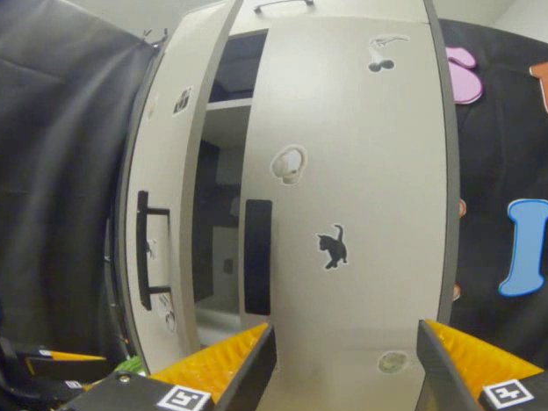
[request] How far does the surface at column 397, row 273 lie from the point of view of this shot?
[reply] Looking through the camera, the surface at column 397, row 273 is about 310 mm away.
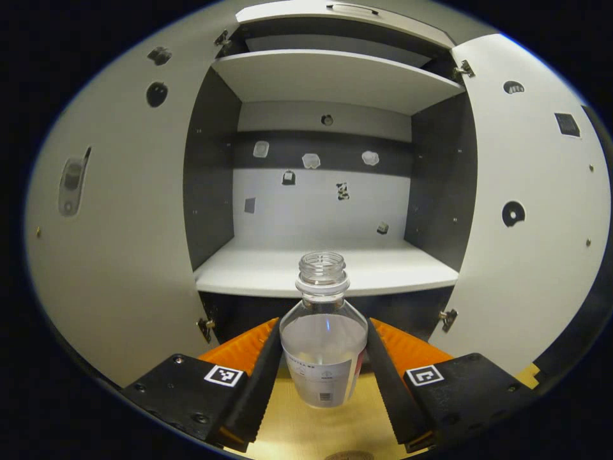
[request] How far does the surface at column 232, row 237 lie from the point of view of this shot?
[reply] Looking through the camera, the surface at column 232, row 237 is about 509 mm away.
